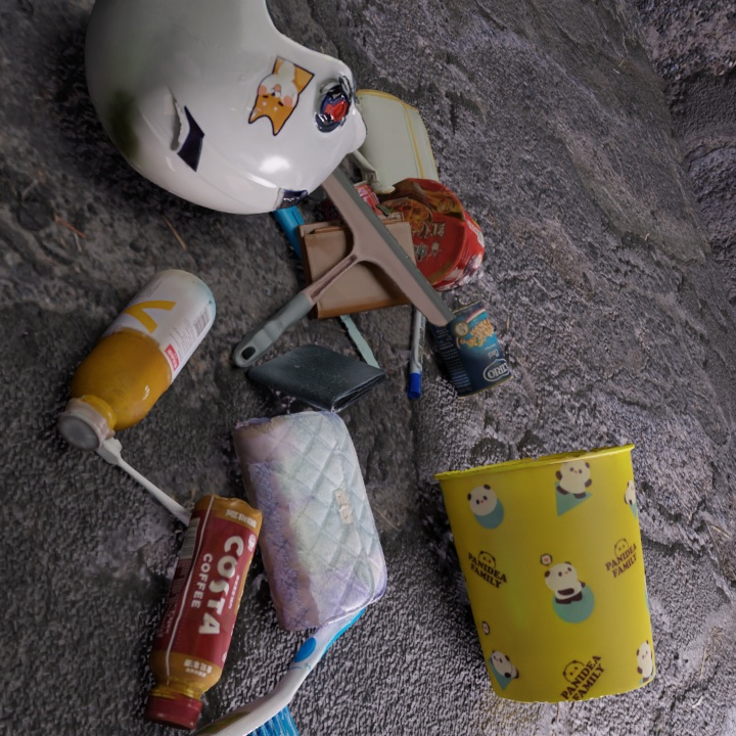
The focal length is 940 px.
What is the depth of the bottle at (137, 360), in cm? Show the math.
Edge pixels: (198, 277), (72, 444)
Physical size ≈ 17.0 cm
Size in the image = √((198 − 72)² + (444 − 277)²) = 209 px
Distance = focal length × physical size / size in the image = 940 × 17.0 / 209 = 76.5 cm
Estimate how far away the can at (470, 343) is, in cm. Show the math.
Edge pixels: (454, 311), (486, 389)
Physical size ≈ 10.9 cm
Size in the image = √((486 − 454)² + (389 − 311)²) = 84 px
Distance = focal length × physical size / size in the image = 940 × 10.9 / 84 = 122.0 cm
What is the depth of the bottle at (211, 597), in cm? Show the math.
Edge pixels: (232, 497), (169, 725)
Physical size ≈ 18.4 cm
Size in the image = √((232 − 169)² + (725 − 497)²) = 237 px
Distance = focal length × physical size / size in the image = 940 × 18.4 / 237 = 73.0 cm
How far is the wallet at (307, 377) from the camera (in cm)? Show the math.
Edge pixels: (245, 371), (385, 378)
Physical size ≈ 14.0 cm
Size in the image = √((385 − 245)² + (378 − 371)²) = 140 px
Distance = focal length × physical size / size in the image = 940 × 14.0 / 140 = 94.0 cm
